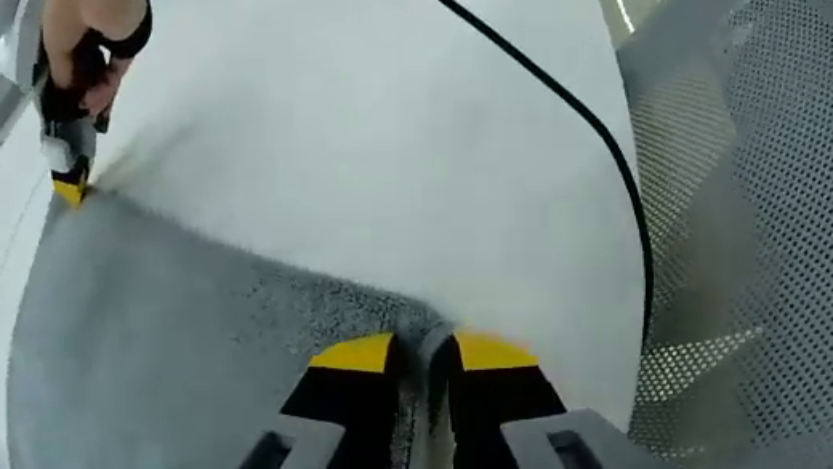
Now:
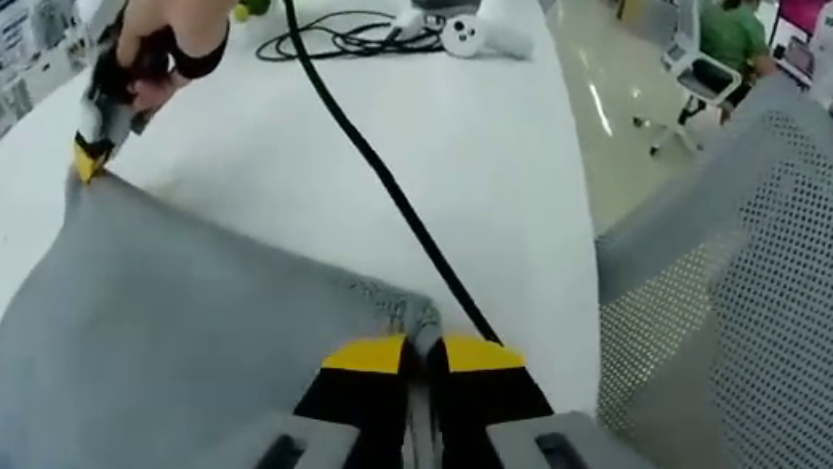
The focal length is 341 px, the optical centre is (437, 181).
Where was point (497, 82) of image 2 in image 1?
out of view
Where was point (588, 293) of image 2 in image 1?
[614, 81]
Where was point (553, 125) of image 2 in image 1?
out of view
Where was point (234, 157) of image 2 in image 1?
[288, 13]
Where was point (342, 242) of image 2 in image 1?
[398, 46]
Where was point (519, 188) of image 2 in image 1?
[546, 12]
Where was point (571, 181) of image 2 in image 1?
[590, 12]
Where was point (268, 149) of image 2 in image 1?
[319, 3]
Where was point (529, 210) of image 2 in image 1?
[556, 26]
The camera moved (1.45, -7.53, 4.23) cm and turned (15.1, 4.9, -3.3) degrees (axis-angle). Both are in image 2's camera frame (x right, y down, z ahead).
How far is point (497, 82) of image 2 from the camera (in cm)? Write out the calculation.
In image 1: out of view, so can't triangulate
Depth ≈ 40.7 cm
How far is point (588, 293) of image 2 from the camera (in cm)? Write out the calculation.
In image 1: (614, 81)
Lens distortion: too large to triangulate
Depth ≈ 18.8 cm
